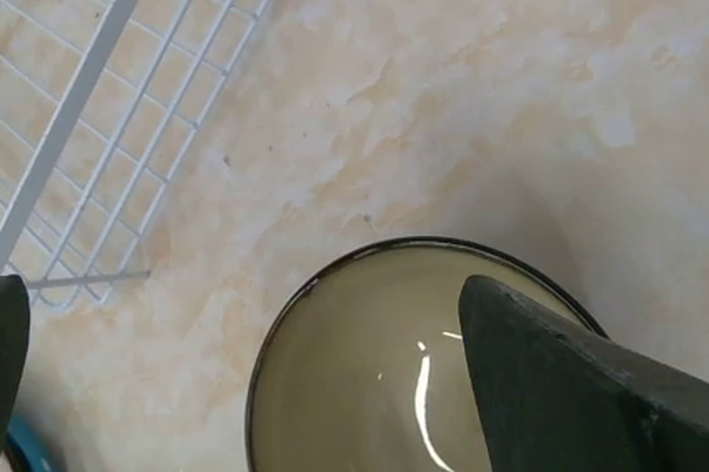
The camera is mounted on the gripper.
As seen in the photo, from the rack seen at (5, 25) the gripper is off to the right.
Seen from the camera, the offset of the rack seen at (5, 25) from the bowl seen at (368, 452) is 214 millimeters to the left, 210 millimeters up and 212 millimeters forward.
